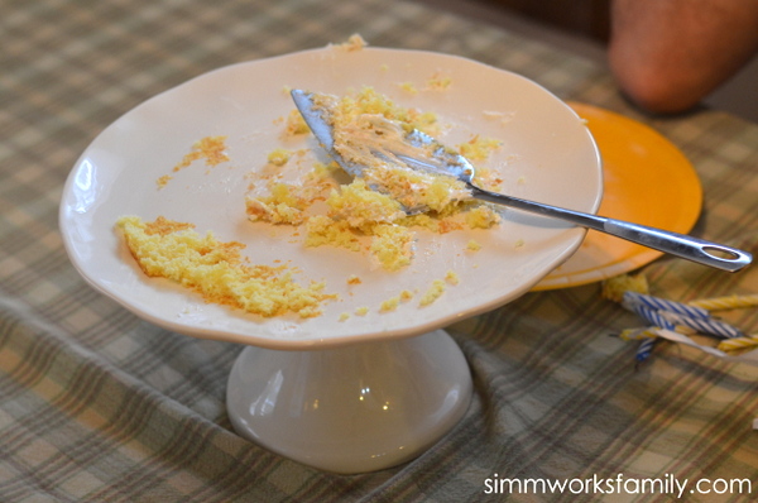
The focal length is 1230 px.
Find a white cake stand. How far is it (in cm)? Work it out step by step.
Pixel: (332, 354)
Edges: (63, 236), (571, 252)
Size in pixels = √((571 − 63)² + (252 − 236)²) = 508 px
Actual size ≈ 26.2 cm
Distance = focal length × actual size / size in pixels = 1230 × 26.2 / 508 = 63.4 cm
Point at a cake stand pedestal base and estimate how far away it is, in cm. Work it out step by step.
Pixel: (350, 401)
Edges: (229, 411), (471, 391)
Size in pixels = √((471 − 229)² + (411 − 391)²) = 243 px
Actual size ≈ 12.7 cm
Distance = focal length × actual size / size in pixels = 1230 × 12.7 / 243 = 64.3 cm
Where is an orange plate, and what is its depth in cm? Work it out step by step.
Pixel: (631, 197)
Edges: (596, 281), (656, 132)
Size in pixels = √((656 − 596)² + (281 − 132)²) = 161 px
Actual size ≈ 9.9 cm
Distance = focal length × actual size / size in pixels = 1230 × 9.9 / 161 = 75.6 cm
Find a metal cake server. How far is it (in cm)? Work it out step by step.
Pixel: (580, 219)
Edges: (292, 97), (747, 264)
Size in pixels = √((747 − 292)² + (264 − 97)²) = 485 px
Actual size ≈ 22.4 cm
Distance = focal length × actual size / size in pixels = 1230 × 22.4 / 485 = 56.8 cm
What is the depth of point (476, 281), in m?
0.56
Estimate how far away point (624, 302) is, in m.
0.71
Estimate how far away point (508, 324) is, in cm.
70.9
